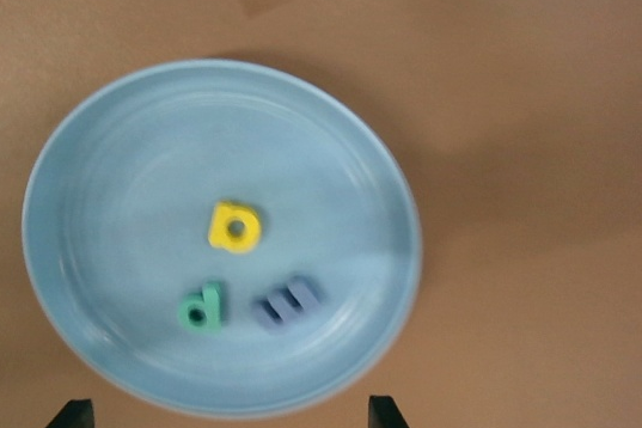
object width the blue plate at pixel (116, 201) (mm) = 195
